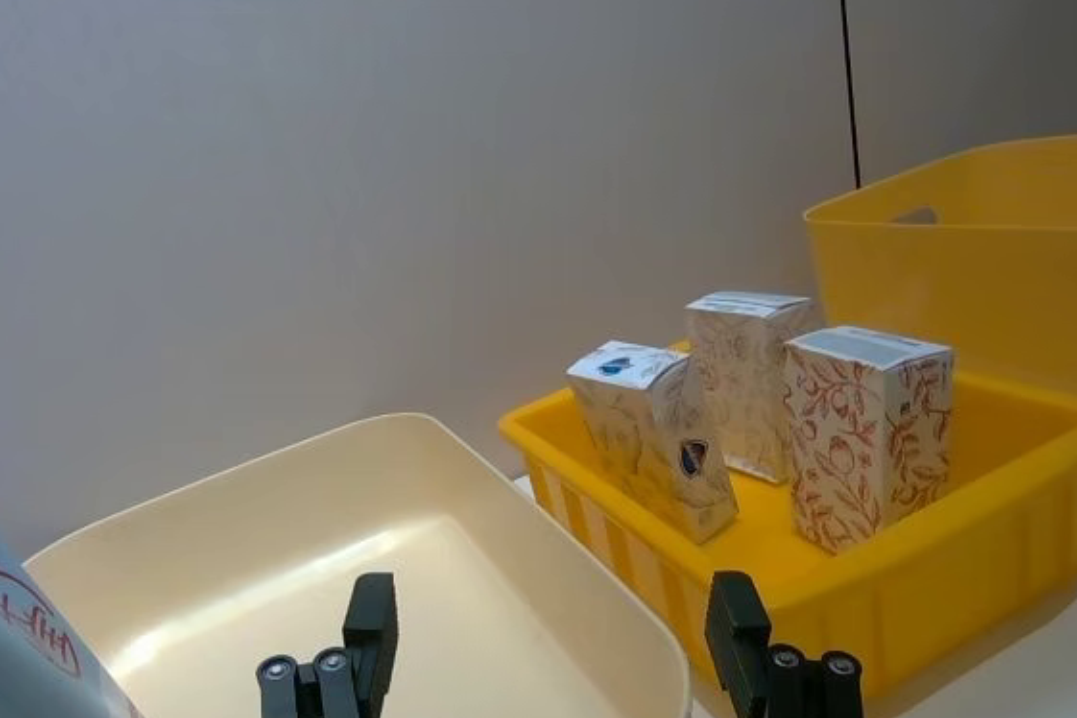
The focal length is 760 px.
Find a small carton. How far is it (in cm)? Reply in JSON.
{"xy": [868, 394], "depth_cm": 30.4}
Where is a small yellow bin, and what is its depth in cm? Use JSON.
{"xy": [1001, 250], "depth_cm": 37.6}
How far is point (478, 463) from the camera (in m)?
0.381
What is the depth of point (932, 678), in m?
0.284
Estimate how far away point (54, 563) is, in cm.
41.7
